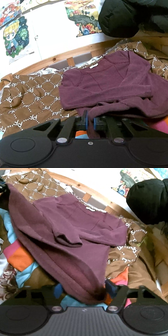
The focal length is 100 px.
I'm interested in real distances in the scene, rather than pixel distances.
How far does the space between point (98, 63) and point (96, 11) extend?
1.657 ft

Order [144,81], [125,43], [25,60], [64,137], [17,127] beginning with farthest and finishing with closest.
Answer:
[25,60]
[125,43]
[144,81]
[17,127]
[64,137]

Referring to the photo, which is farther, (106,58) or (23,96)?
(106,58)

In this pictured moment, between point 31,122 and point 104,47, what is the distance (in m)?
0.67

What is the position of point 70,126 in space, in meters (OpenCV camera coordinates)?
(-0.013, 0.038, 0.082)

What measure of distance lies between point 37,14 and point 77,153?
33.51 inches

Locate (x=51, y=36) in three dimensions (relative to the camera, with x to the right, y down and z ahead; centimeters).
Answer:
(-25.0, -35.7, 63.8)

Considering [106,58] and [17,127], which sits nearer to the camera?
[17,127]

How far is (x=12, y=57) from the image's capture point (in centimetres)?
59.2

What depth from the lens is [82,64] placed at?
0.71 m

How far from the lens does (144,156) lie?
0.112 ft

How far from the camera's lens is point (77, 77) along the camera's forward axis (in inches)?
18.71

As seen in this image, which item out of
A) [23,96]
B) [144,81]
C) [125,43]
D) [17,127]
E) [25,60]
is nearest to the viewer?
[17,127]

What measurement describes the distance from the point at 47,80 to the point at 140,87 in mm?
470

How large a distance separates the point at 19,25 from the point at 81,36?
0.53 m

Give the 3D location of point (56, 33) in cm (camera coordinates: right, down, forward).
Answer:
(-21.0, -37.8, 64.1)

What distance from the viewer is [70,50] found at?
651 mm

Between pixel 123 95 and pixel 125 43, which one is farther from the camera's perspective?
pixel 125 43

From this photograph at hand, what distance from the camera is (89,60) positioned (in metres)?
0.66

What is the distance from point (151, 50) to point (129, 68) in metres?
0.21

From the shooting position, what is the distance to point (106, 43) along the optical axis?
68.5cm

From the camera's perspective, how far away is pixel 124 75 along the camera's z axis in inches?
16.80

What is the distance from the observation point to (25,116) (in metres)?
0.30
